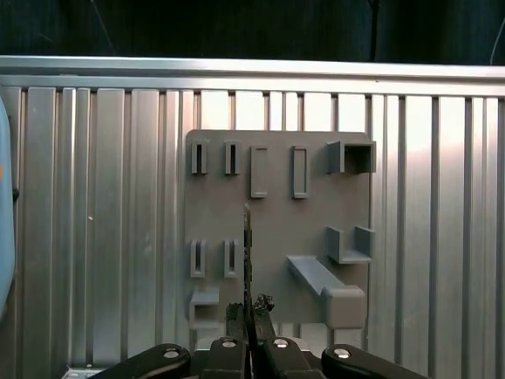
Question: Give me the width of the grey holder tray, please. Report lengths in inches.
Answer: 7.9

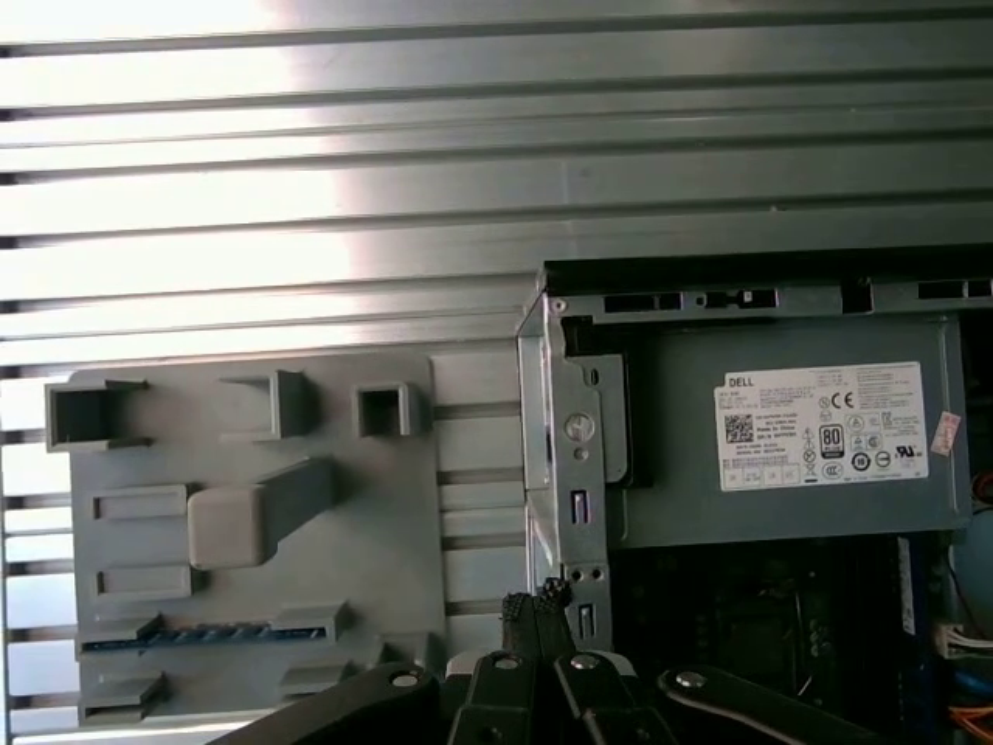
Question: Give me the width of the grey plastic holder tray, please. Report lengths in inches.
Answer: 8.6

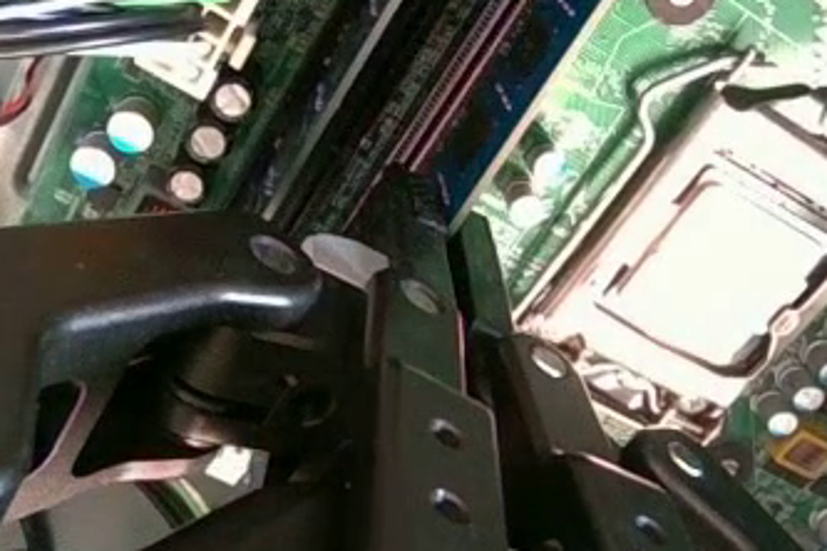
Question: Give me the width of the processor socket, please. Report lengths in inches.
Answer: 2.1

